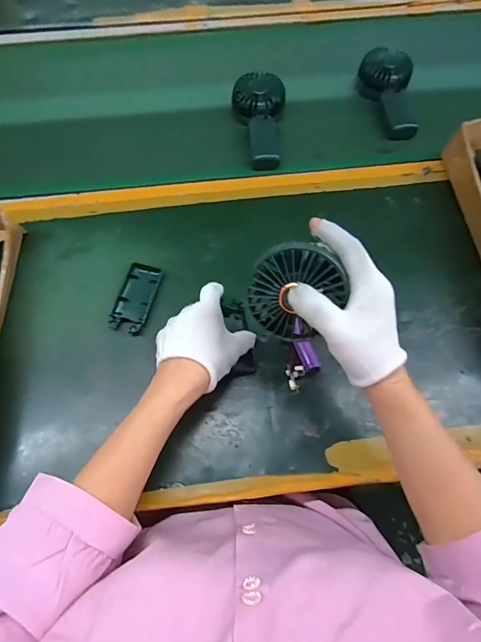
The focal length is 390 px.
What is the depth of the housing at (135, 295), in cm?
50.0
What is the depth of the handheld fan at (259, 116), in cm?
62.3
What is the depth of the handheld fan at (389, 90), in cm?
65.1
